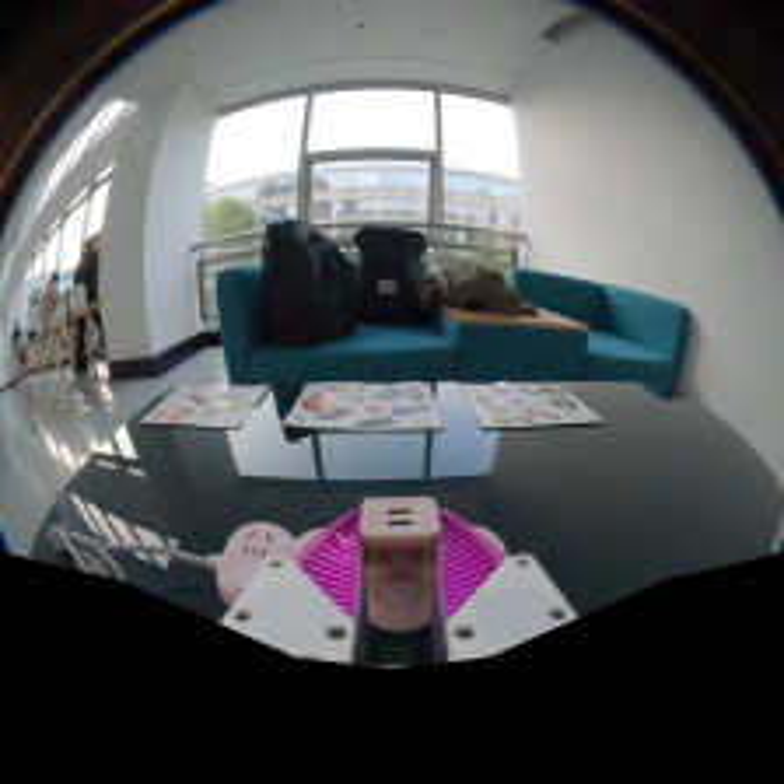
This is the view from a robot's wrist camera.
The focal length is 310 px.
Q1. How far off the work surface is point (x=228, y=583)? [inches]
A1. 1.2 in

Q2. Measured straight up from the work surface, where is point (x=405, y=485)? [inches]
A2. 0.0 in

